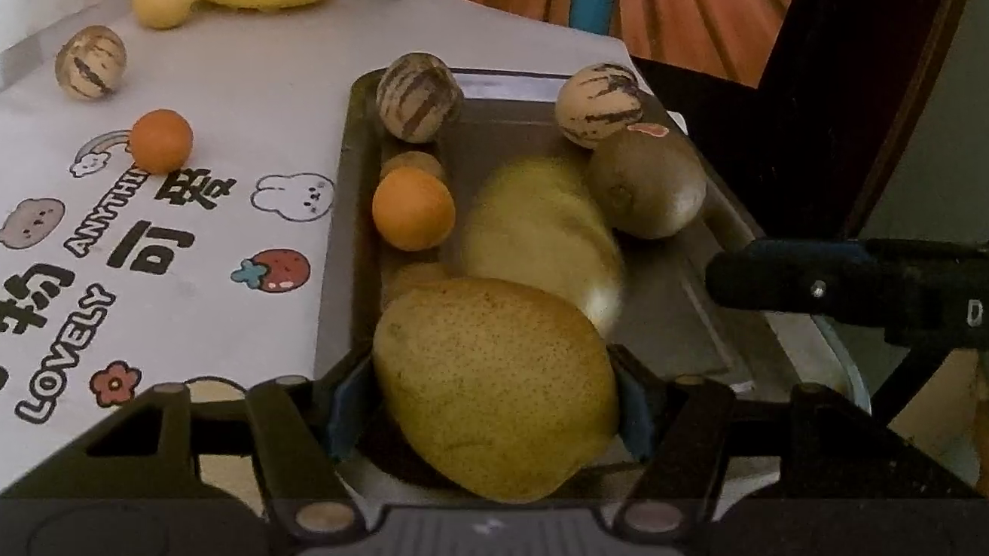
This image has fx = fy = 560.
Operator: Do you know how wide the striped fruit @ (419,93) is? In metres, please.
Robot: about 0.047 metres
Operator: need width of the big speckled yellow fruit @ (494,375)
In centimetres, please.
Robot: about 5.1 centimetres
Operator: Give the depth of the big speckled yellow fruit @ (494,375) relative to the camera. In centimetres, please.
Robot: about 11.5 centimetres
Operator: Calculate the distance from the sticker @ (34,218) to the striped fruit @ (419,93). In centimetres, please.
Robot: about 20.6 centimetres
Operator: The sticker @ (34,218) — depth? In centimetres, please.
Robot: about 19.4 centimetres
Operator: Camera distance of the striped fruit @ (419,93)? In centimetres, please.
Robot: about 28.4 centimetres
